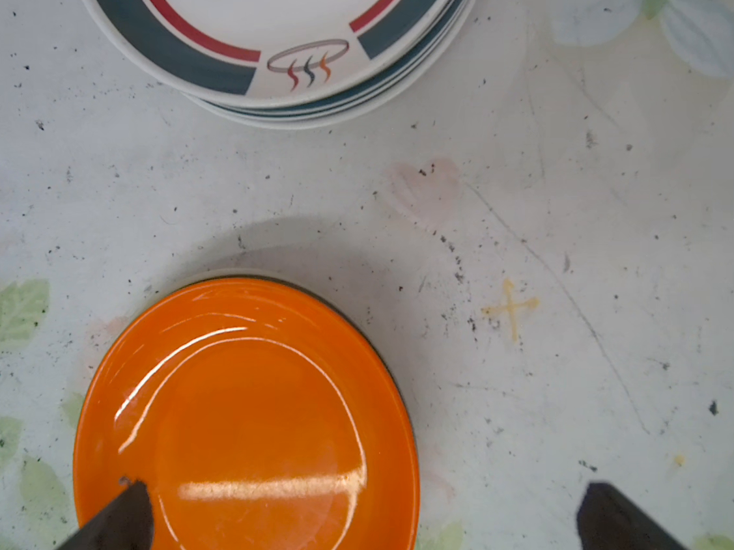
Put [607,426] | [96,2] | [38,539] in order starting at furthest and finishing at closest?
1. [38,539]
2. [607,426]
3. [96,2]

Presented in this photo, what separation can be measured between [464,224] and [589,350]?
0.078 metres

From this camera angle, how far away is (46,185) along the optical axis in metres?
0.230

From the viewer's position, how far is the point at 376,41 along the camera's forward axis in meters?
0.171

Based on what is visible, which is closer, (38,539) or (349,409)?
(349,409)

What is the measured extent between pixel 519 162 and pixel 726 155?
90 millimetres

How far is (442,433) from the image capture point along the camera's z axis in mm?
209

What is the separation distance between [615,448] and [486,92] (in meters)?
0.164

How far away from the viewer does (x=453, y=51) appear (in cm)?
20.6

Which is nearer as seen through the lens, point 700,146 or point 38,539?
point 700,146

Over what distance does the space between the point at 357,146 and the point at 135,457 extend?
173 mm

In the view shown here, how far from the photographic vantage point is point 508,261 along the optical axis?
204 mm

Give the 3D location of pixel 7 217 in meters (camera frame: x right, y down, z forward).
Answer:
(-0.192, -0.029, 0.233)

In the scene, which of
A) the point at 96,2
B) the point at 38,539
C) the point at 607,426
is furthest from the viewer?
the point at 38,539

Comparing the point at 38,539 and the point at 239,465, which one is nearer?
the point at 239,465

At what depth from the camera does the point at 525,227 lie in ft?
0.667

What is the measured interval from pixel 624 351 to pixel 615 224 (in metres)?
0.054

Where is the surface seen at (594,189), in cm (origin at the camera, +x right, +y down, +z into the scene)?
(10.5, -3.7, 20.0)

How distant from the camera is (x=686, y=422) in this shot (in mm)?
197

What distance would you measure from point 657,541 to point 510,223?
0.146m

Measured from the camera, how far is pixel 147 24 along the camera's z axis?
0.182 metres

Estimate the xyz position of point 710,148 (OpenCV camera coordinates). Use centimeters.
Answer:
(15.4, -5.3, 19.4)

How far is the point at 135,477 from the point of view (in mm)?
209
